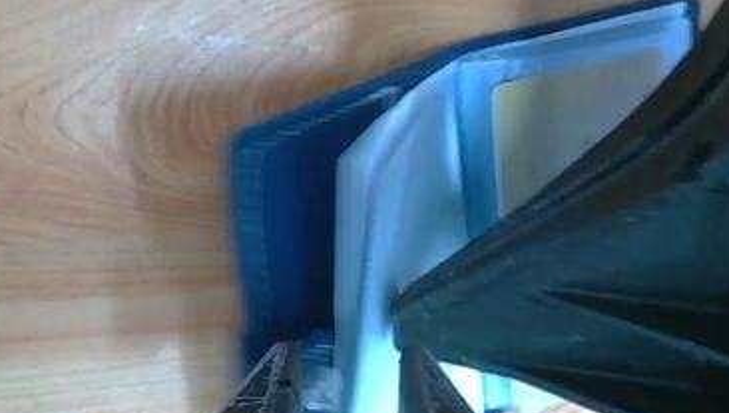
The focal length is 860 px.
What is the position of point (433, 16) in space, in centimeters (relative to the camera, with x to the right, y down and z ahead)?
(1.6, -4.4, 20.7)

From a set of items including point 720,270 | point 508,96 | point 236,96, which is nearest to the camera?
point 720,270

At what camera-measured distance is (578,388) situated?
0.594 ft

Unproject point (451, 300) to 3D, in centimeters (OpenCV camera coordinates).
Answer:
(1.8, 2.0, 18.1)

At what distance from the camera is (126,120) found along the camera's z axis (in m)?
0.178

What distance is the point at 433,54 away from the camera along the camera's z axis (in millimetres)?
208

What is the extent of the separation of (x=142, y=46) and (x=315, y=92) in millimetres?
40

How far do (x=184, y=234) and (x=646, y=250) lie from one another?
96mm

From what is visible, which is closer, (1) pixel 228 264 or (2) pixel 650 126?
(2) pixel 650 126

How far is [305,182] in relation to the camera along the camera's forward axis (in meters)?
0.192

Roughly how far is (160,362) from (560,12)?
5.20 inches

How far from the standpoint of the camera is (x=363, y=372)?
18.5 centimetres

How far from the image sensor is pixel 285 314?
0.195m

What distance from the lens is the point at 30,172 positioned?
171 millimetres

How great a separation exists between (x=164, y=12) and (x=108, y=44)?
13mm

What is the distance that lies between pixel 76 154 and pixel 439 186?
0.079 meters

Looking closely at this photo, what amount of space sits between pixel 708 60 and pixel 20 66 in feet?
0.428

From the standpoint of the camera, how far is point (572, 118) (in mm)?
218

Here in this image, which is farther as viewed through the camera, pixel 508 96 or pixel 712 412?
pixel 508 96

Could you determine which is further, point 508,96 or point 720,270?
point 508,96

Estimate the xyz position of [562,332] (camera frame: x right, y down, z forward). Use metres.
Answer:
(0.041, 0.026, 0.178)

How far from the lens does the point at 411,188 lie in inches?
7.58

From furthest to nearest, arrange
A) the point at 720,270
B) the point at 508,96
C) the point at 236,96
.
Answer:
the point at 508,96 > the point at 236,96 > the point at 720,270
